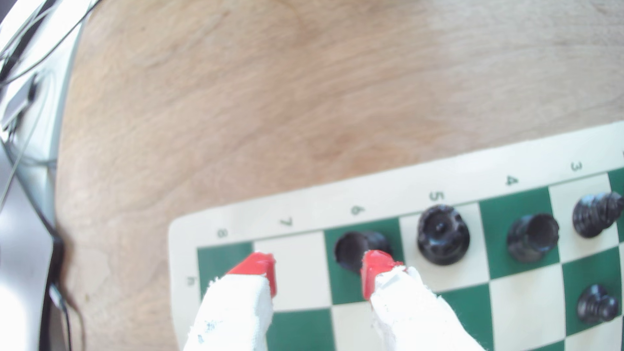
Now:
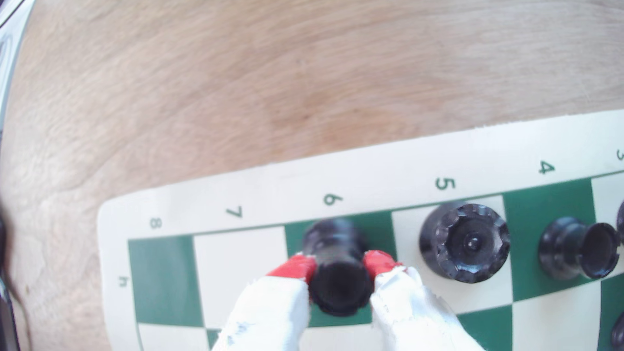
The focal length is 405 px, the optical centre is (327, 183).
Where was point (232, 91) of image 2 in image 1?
[281, 133]
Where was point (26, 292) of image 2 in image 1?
[85, 300]
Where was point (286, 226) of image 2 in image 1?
[324, 231]
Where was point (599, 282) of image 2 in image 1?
[560, 265]
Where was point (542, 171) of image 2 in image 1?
[508, 183]
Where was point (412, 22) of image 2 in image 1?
[412, 78]
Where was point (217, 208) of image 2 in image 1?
[273, 220]
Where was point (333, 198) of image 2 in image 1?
[358, 209]
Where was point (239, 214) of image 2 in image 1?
[290, 223]
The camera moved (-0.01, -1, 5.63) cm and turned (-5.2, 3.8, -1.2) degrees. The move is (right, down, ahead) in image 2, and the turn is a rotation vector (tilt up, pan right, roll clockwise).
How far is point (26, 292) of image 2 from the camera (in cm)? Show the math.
In image 1: (85, 300)
Lens distortion: too large to triangulate
Estimated depth ≈ 17.8 cm
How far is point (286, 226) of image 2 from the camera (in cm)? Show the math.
In image 1: (324, 231)
Lens distortion: small
With the camera's turn undone = (324, 231) rotated by (5.2, -3.8, 1.2) degrees = (297, 194)
Disparity in y = 194 − 226 = -32 px
Pixels from centre = 194 − 183 = 11 px
Depth = (focal length × move down − pixels from centre × move ahead) / disparity = (405 × (-1) − 11 × 5.63) / (-32) = (-405 − 61.93) / (-32) = -466.93 / (-32) = 14.6 cm
